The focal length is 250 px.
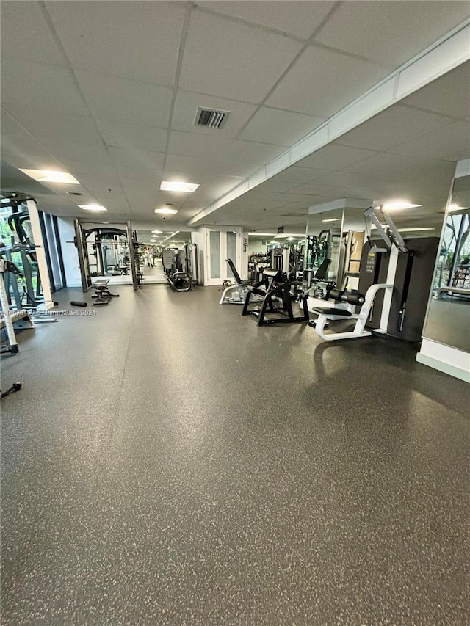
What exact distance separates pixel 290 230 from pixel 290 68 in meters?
10.8

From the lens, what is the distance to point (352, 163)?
3.13m

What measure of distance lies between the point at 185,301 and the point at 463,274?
5902 mm

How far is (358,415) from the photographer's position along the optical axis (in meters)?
2.11

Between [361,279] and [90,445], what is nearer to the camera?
[90,445]

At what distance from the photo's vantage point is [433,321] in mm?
3062

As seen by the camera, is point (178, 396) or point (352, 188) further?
point (352, 188)

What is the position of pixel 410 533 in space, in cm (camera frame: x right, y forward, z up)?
(86, 122, -108)

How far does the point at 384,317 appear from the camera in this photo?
169 inches

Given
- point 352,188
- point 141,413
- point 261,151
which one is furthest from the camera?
point 352,188

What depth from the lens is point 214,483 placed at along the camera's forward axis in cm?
147

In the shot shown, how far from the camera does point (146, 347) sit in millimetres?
3609

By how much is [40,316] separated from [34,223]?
6.19 ft

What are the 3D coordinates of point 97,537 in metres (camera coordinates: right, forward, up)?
(-0.66, 1.18, -1.07)

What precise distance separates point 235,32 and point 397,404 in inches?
121

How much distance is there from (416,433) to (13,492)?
2.71m

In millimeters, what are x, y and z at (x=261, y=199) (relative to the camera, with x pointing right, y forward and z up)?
(556, 5277, 2429)

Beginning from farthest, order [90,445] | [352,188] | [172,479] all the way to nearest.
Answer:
[352,188], [90,445], [172,479]

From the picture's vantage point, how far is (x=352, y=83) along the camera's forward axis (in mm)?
1935

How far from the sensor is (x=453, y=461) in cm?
165

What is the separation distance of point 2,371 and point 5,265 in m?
1.47

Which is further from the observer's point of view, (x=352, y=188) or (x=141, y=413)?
(x=352, y=188)

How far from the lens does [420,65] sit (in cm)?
166
